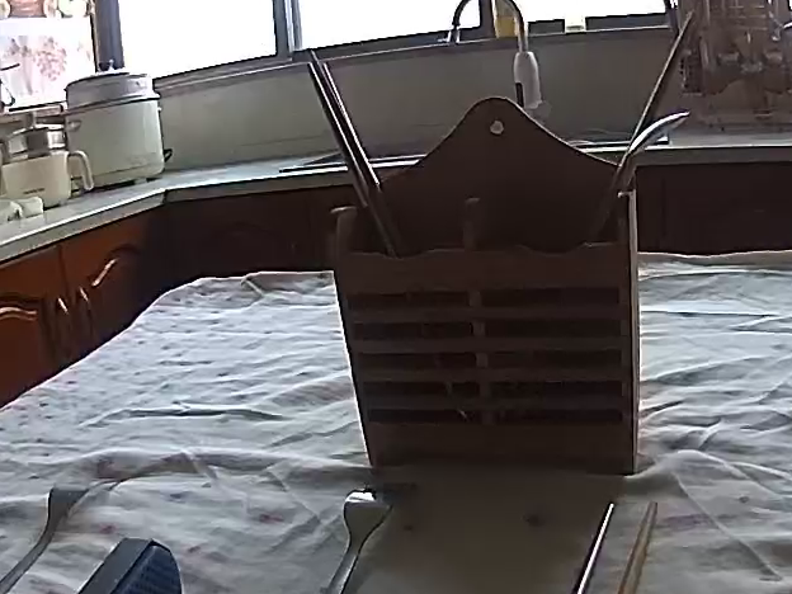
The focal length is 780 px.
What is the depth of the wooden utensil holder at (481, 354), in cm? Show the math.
Actual size ≈ 14.5 cm
Opposite edges: (345, 337), (637, 332)
Apparent size = √((637 − 345)² + (337 − 332)²) = 292 px
Distance = focal length × actual size ÷ apparent size = 780 × 14.5 ÷ 292 = 38.7 cm
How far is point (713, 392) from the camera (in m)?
0.459
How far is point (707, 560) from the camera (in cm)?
30.2
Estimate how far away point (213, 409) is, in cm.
49.4
